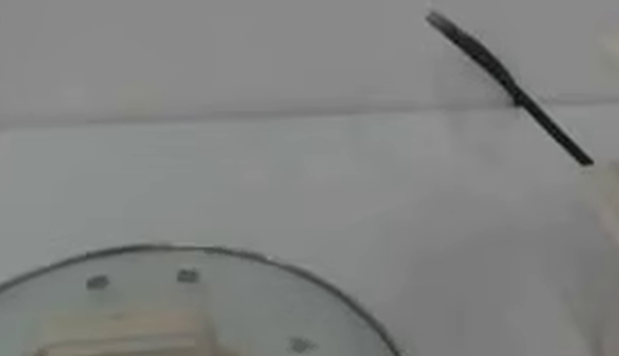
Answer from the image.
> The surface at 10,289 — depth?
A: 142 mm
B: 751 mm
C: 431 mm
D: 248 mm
C
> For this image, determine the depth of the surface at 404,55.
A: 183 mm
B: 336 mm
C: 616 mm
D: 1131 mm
C
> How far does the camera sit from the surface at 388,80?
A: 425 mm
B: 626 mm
B
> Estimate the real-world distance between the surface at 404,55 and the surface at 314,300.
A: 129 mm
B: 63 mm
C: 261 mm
C
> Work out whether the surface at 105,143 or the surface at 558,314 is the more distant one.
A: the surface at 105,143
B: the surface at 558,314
A
